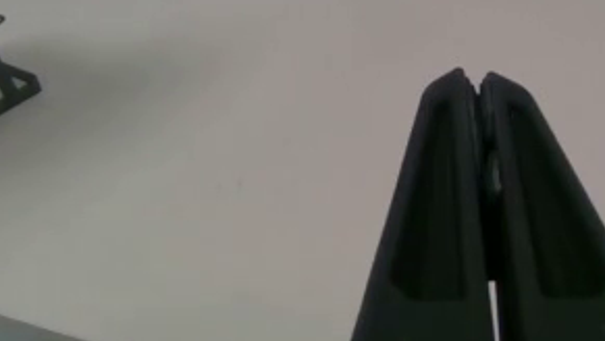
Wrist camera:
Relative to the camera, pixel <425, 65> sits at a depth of 49.5 centimetres.
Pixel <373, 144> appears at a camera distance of 44.4 centimetres.
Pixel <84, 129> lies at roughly 51.1 centimetres from the camera.
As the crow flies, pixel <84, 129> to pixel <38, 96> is 6.8 centimetres.
